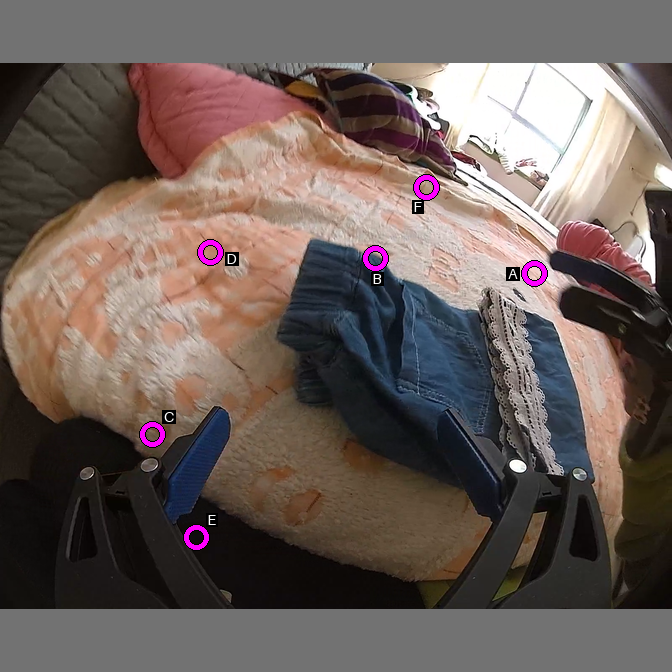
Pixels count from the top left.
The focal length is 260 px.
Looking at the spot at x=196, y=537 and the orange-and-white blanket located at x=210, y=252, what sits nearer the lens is the spot at x=196, y=537.
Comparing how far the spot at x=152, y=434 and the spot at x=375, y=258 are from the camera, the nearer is the spot at x=152, y=434.
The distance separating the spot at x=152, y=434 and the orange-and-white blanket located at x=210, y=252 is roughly 161 mm.
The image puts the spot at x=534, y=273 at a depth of 451 mm.
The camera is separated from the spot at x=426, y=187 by 473 mm.
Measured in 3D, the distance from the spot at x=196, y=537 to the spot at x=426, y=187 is 648 mm.
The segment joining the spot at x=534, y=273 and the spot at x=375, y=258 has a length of 532 mm.
